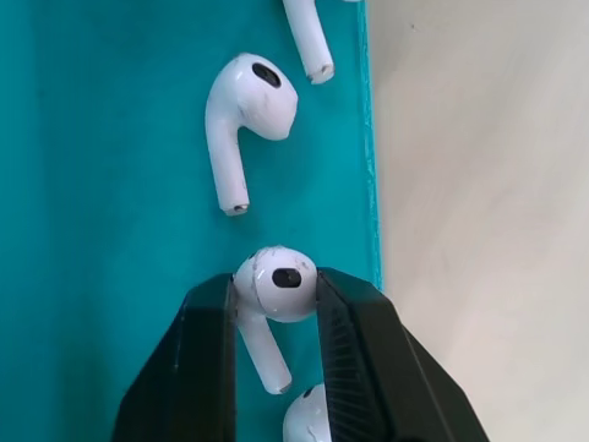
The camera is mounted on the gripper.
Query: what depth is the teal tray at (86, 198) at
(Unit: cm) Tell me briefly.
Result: Roughly 9.9cm from the viewpoint.
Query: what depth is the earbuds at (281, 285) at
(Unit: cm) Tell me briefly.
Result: Roughly 9.2cm from the viewpoint.
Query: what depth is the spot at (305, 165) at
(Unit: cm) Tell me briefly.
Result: Roughly 11.4cm from the viewpoint.
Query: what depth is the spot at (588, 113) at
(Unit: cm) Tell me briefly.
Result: Roughly 14.4cm from the viewpoint.
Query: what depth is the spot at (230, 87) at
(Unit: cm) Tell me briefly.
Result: Roughly 9.6cm from the viewpoint.
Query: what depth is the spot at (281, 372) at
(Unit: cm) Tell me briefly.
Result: Roughly 10.3cm from the viewpoint.
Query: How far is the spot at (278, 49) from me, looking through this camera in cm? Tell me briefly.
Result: 11.2cm or so.
